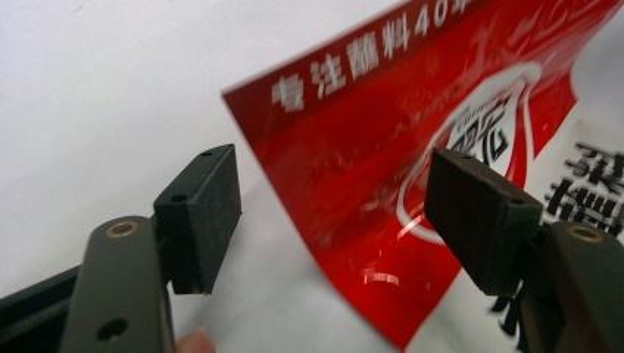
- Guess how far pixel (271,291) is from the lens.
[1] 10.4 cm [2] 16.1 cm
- [1]
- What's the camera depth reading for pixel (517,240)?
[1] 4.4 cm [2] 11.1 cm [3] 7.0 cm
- [3]
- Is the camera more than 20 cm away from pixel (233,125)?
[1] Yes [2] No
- [2]
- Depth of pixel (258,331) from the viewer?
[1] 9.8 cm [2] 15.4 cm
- [1]
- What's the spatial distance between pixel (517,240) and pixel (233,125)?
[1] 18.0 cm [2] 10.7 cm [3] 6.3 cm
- [2]
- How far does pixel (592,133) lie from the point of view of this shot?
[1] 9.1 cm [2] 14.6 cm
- [2]
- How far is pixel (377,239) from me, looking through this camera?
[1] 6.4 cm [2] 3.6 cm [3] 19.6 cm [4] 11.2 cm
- [4]
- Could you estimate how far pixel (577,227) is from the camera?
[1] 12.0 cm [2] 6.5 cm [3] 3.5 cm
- [2]
